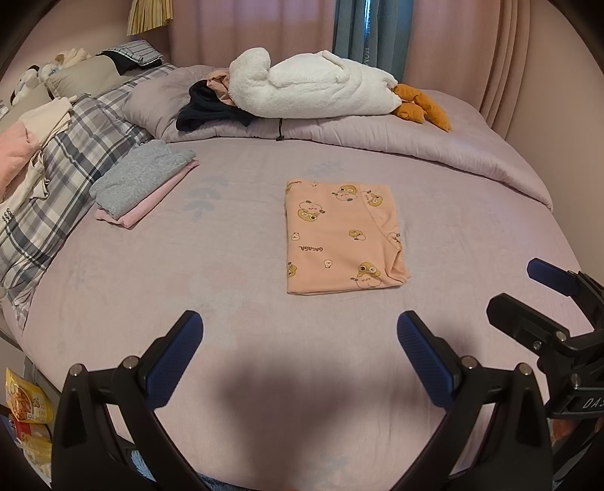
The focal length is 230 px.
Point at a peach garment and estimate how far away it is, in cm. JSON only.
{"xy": [342, 229], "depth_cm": 35.7}
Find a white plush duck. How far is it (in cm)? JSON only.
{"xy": [309, 85], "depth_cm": 47.0}
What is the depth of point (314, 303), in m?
0.306
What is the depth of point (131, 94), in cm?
50.7
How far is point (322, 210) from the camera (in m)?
0.383
